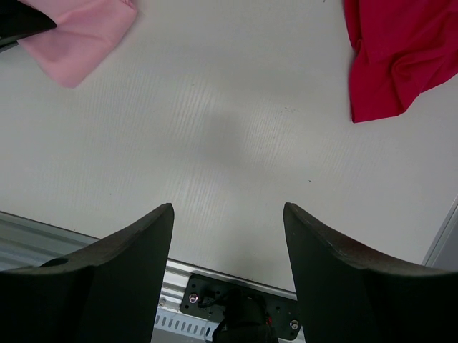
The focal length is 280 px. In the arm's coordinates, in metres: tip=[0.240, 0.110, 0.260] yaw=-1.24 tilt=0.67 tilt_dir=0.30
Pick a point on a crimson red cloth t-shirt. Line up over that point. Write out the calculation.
Crimson red cloth t-shirt: pixel (404, 39)
Spot straight below the gripper: (225, 150)
Offset right in the picture ≈ 0.219 m
Offset up in the picture ≈ 0.138 m
Picture right, in the arm's axes = (cos(yaw), sin(yaw)) = (cos(-1.24), sin(-1.24)) = (0.325, -0.946)
Picture up, in the arm's axes = (-sin(yaw), cos(yaw)) = (0.946, 0.325)
Move = offset right × picture right + offset up × picture up = 0.219 × (0.325, -0.946) + 0.138 × (0.946, 0.325) = (0.202, -0.162) m
Goal = tip + move = (0.240, 0.110) + (0.202, -0.162) = (0.442, -0.052) m
Length of the move = √(0.202² + (-0.162)²) = 0.259 m
Lined up to begin with (within 0.02 m)? 0.259 ≥ 0.02, so no
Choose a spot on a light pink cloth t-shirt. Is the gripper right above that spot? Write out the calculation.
Light pink cloth t-shirt: pixel (70, 50)
Spot straight below the gripper: (225, 150)
Offset right in the picture ≈ -0.193 m
Offset up in the picture ≈ 0.130 m
Picture right, in the arm's axes = (cos(yaw), sin(yaw)) = (cos(-1.24), sin(-1.24)) = (0.325, -0.946)
Picture up, in the arm's axes = (-sin(yaw), cos(yaw)) = (0.946, 0.325)
Move = offset right × picture right + offset up × picture up = -0.193 × (0.325, -0.946) + 0.130 × (0.946, 0.325) = (0.060, 0.225) m
Goal = tip + move = (0.240, 0.110) + (0.060, 0.225) = (0.300, 0.335) m
Length of the move = √(0.060² + 0.225²) = 0.233 m
Lined up (within 0.02 m)? 0.233 ≥ 0.02, so no
